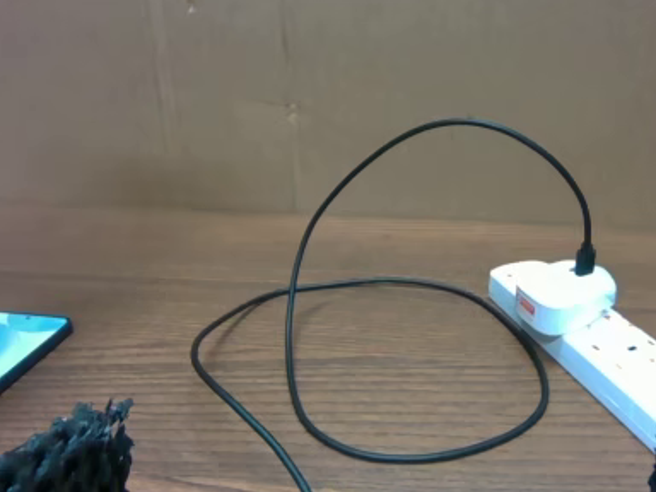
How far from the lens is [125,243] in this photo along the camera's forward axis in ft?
1.995

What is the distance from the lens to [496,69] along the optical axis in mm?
544

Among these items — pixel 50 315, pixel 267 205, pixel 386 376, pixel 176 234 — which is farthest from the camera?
pixel 267 205

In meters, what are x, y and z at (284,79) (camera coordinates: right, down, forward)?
(-0.044, -0.177, 0.599)

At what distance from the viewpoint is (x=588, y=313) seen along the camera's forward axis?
14.57 inches

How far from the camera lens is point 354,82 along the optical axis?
0.584m

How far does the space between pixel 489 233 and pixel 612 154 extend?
0.507ft

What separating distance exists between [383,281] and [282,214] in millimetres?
198

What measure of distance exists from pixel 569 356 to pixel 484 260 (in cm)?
17.6

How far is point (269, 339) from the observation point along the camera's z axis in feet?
1.439

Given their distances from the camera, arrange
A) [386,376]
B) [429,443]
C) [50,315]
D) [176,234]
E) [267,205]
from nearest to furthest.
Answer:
[429,443] → [386,376] → [50,315] → [176,234] → [267,205]

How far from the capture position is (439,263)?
0.530 metres

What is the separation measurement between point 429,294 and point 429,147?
0.190 m

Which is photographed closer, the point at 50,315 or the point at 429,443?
the point at 429,443

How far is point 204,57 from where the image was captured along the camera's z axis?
60.9cm

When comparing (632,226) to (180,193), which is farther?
(180,193)

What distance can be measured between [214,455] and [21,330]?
0.211m

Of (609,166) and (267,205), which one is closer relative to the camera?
(609,166)

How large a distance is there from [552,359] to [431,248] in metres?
0.199

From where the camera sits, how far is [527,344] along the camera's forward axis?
0.404 m

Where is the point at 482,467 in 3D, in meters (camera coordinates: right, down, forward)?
(0.089, 0.127, 0.310)

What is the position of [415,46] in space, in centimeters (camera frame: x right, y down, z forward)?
(9.0, -20.2, 55.4)

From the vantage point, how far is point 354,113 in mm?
597
